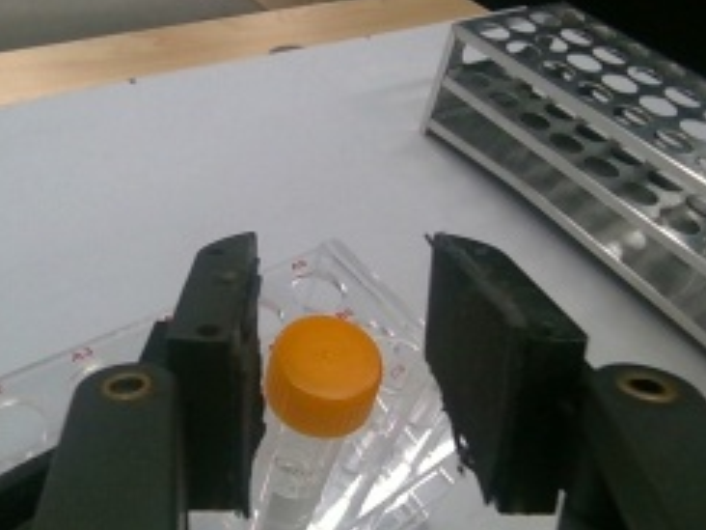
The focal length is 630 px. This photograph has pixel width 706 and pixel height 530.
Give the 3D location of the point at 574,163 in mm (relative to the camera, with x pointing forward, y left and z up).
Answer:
(338, -112, 52)

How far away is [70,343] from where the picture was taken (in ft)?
0.799

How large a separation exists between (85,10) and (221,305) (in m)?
2.167

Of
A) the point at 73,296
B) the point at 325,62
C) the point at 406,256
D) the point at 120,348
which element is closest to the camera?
the point at 120,348

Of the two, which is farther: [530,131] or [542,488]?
[530,131]

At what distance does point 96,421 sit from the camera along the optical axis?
6.3 centimetres

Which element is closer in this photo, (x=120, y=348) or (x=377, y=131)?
(x=120, y=348)

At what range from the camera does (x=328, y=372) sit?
0.095 metres

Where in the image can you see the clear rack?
(13, 432)

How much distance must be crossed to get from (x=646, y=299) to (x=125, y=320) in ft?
0.849

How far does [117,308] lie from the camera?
26.2 cm

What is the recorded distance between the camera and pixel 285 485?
0.120 meters

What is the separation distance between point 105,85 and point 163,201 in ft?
0.381

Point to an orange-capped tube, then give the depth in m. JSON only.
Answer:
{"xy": [325, 372], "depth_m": 0.095}

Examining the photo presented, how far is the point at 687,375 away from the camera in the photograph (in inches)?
12.17

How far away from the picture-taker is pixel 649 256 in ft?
1.074

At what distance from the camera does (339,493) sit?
0.497ft

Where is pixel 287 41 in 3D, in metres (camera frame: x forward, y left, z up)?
(0.516, 0.055, 0.183)

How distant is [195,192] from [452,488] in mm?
192
